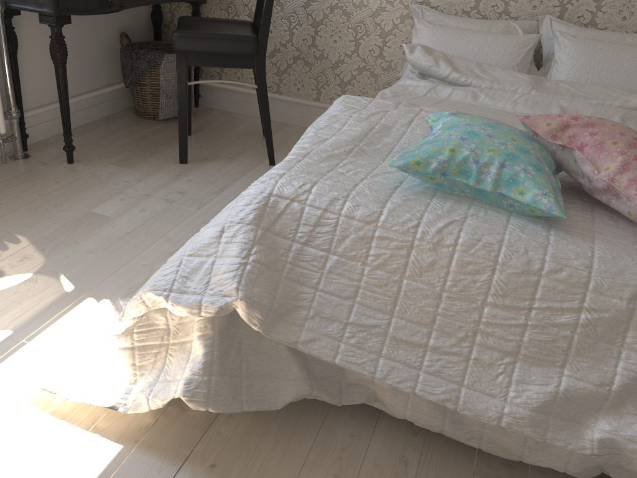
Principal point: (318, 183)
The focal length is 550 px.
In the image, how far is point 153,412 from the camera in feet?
4.03

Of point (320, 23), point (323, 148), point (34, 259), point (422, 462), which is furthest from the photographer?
point (320, 23)

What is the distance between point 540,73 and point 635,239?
146 centimetres

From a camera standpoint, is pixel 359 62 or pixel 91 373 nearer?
pixel 91 373

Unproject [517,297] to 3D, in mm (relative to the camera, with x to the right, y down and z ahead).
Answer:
(376, 215, 1034)

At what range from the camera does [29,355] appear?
1.35 m

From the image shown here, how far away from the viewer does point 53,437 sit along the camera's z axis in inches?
45.2

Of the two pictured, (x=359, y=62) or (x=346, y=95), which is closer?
(x=346, y=95)

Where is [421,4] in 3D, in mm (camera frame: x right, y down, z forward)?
(497, -864, 2651)

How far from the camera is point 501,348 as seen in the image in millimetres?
1041

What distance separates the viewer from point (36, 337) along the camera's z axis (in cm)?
141

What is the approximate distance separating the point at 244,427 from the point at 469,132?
0.82 m

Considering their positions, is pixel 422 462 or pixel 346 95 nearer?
pixel 422 462

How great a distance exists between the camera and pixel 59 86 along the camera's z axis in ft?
7.32

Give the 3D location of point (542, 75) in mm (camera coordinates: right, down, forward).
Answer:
(973, -469, 2382)

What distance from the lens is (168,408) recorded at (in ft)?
4.07

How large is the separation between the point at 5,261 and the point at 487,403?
145cm

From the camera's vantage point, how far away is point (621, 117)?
192 cm

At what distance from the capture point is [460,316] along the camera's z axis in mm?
1067

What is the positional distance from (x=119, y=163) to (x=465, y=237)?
5.90ft

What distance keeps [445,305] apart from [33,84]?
2201 millimetres

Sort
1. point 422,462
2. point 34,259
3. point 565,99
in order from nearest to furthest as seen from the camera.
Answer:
point 422,462
point 34,259
point 565,99

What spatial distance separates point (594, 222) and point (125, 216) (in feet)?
5.07
